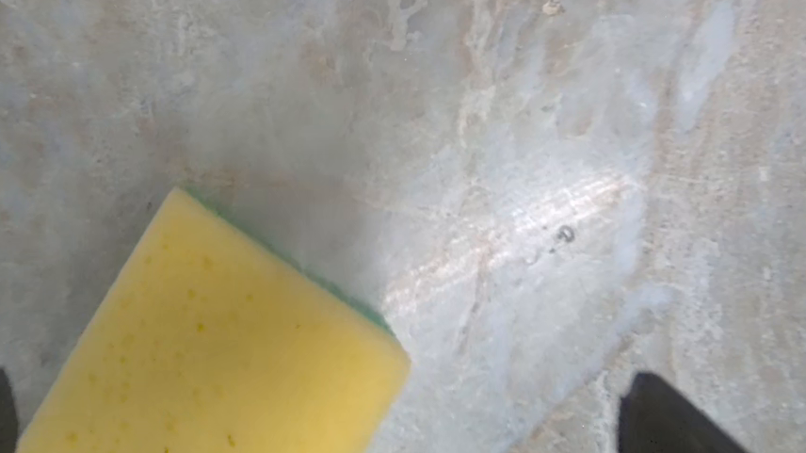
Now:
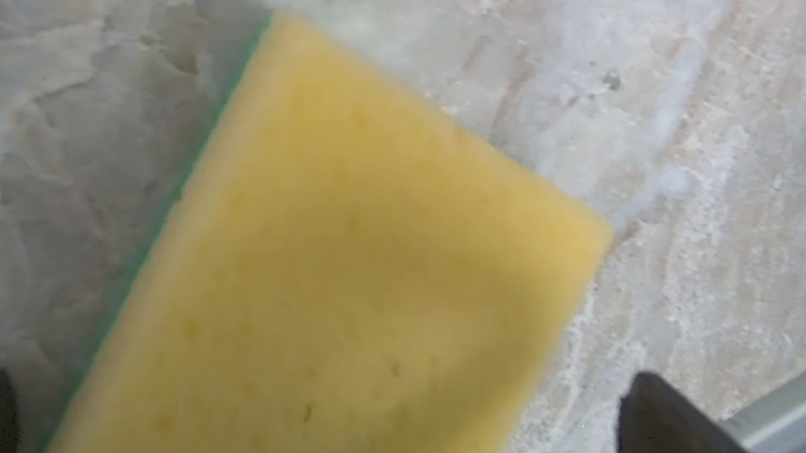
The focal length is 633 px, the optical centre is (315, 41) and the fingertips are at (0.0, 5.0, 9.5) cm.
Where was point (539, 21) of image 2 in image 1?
[490, 210]
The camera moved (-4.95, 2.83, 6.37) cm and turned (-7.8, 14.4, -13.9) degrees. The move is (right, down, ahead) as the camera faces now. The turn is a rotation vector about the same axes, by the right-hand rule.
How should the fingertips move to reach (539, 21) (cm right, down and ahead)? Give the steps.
Same point in image 1: (490, 210)
Lens distortion: small
With the camera's turn undone = (490, 210) rotated by (7.8, -14.4, 13.9) degrees = (293, 133)
Disparity in x = 293 − 539 = -246 px
Pixels from centre = 293 − 315 = -22 px
Depth = (focal length × move right − pixels from centre × move ahead) / disparity = (633 × (-4.95) − (-22) × 6.37) / (-246) = (-3133.35 − (-140.14)) / (-246) = -2993.21 / (-246) = 12.2 cm
Right of the camera = (x − centre x) × depth / focal length = (539 − 315) × 12.2 / 633 = 4.3 cm
Down from the camera = (y − centre y) × depth / focal length = (21 − 41) × 12.2 / 633 = -0.4 cm
From the fingertips = (right, down, depth) − fingertips = (4.3, -0.4, 12.2) − (0.0, 5.0, 9.5) = (4.3, -5.4, 2.7) cm
Between the fingers? no
